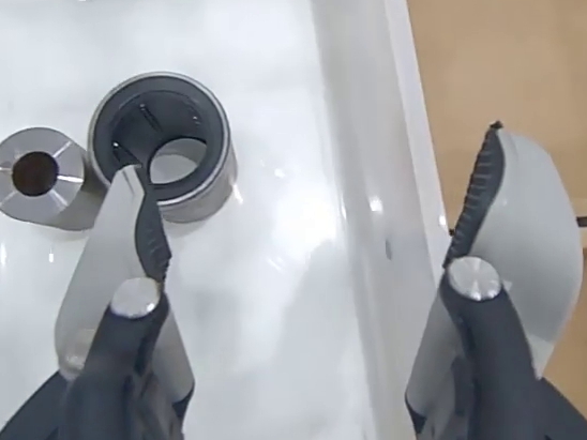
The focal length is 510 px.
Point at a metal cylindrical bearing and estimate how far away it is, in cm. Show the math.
Position in the image: (40, 179)
Endpoints: (37, 222), (55, 131)
Apparent size = sqrt((55 - 37)^2 + (222 - 131)^2) = 93 px
Real size ≈ 3.7 cm
Depth = focal length * real size / apparent size = 510 * 3.7 / 93 = 20.3 cm
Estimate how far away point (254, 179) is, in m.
0.261
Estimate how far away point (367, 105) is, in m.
0.222
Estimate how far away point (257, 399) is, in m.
0.242
